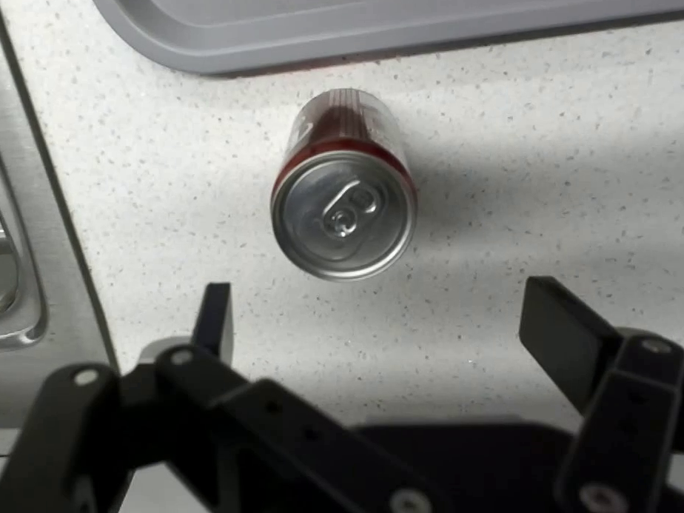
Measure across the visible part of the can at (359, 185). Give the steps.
Real span ≈ 5.1 cm
Edges: (274, 185), (414, 185)
Span in pixels = 414 - 274 = 140 px
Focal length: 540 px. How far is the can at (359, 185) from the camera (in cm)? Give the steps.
Depth = focal length * real span / span in pixels = 540 * 5.1 / 140 = 19.7 cm
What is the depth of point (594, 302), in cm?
32.2
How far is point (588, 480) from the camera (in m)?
0.07
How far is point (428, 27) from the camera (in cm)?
24.8
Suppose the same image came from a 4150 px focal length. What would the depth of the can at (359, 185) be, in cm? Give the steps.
Depth = focal length * real span / span in pixels = 4150 * 5.1 / 140 = 151.2 cm
